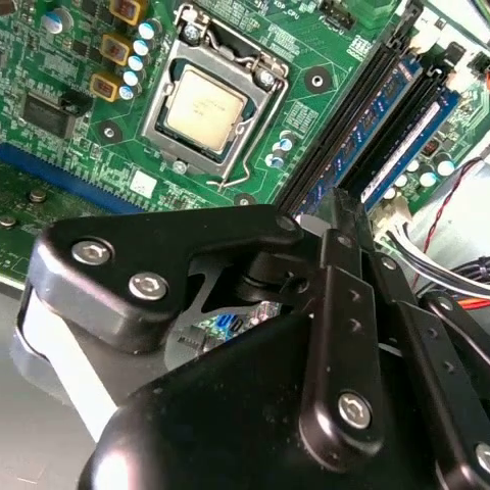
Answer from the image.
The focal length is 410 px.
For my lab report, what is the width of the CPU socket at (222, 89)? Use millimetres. The span of the CPU socket at (222, 89) from edge to edge is 51 millimetres.
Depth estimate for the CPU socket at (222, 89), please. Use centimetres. From the viewpoint of this photo, the CPU socket at (222, 89) is 17.8 centimetres away.
